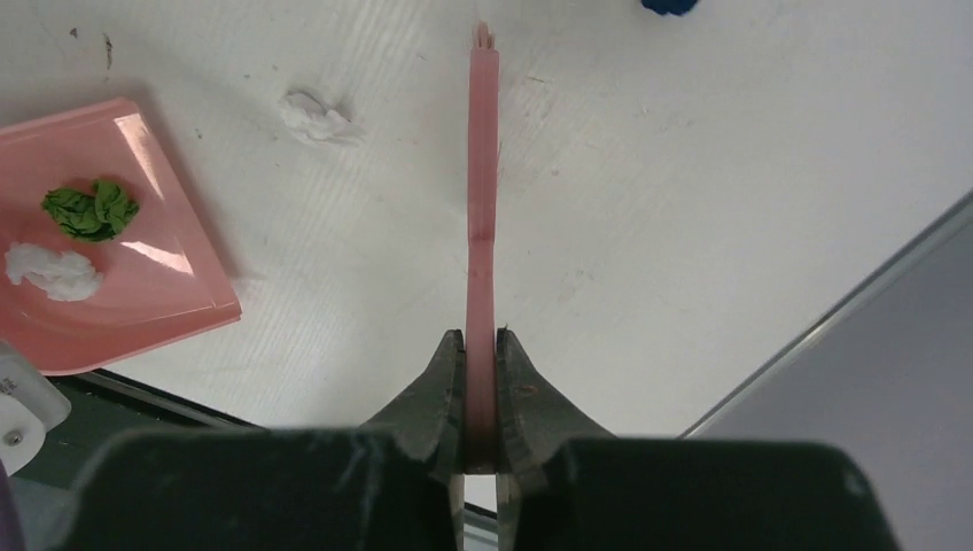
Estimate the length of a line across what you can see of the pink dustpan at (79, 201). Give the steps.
Actual size: about 16.2 cm
Edge pixels: (51, 117), (131, 355)
Size in the image = sqrt((131 - 51)^2 + (355 - 117)^2) = 251 px
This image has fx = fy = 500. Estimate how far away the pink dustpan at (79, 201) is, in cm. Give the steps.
Distance = focal length * actual size / size in the image = 500 * 16.2 / 251 = 32.3 cm
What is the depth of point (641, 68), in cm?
27.7
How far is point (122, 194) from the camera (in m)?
0.295
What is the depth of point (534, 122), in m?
0.290
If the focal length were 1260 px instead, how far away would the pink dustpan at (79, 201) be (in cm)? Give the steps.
Distance = focal length * actual size / size in the image = 1260 * 16.2 / 251 = 81.3 cm
